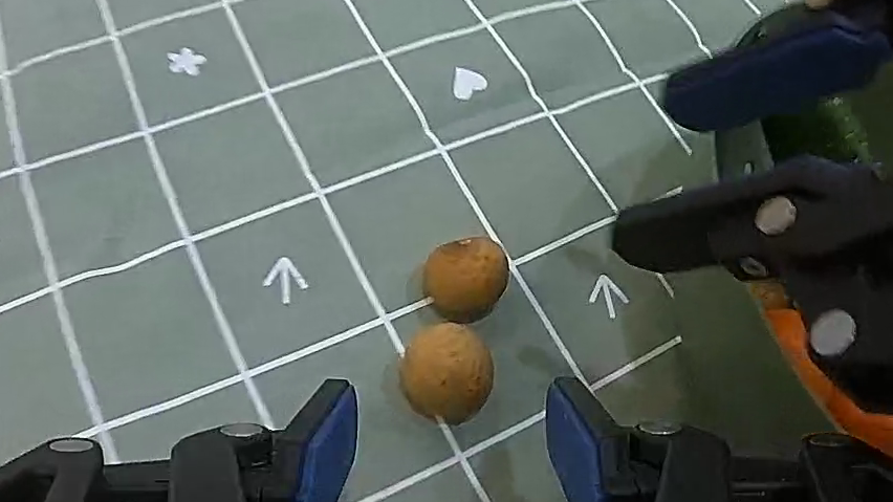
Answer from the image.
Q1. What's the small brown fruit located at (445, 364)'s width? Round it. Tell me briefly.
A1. It's about 3 centimetres across.

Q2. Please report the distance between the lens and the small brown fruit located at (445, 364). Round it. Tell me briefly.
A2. The camera is 22 centimetres from the small brown fruit located at (445, 364).

